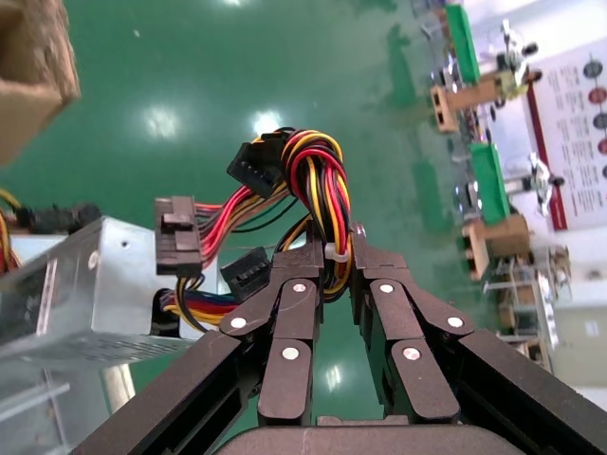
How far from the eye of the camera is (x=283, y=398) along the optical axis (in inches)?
3.04

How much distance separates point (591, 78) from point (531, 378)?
24.759 feet

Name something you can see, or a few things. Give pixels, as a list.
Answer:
- power supply (84,295)

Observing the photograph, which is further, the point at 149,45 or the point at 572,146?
the point at 572,146

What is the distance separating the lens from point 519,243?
5798 mm

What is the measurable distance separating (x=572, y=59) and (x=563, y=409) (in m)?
7.610

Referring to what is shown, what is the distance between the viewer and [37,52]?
1.199 ft

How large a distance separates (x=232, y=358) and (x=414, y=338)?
0.136 feet

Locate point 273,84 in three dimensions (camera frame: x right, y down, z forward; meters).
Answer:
(-0.174, -0.833, 2.424)

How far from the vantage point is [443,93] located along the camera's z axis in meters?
5.702

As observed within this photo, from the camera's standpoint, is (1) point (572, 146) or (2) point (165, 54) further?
(1) point (572, 146)

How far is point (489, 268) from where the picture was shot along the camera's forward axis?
624.5 centimetres

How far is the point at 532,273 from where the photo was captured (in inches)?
233.80

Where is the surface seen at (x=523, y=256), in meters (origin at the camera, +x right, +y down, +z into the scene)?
(3.277, 0.432, 6.104)

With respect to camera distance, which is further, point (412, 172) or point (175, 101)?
point (412, 172)

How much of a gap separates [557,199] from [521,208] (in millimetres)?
688

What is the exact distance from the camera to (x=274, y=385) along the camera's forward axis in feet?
0.264

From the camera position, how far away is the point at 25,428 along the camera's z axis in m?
0.431
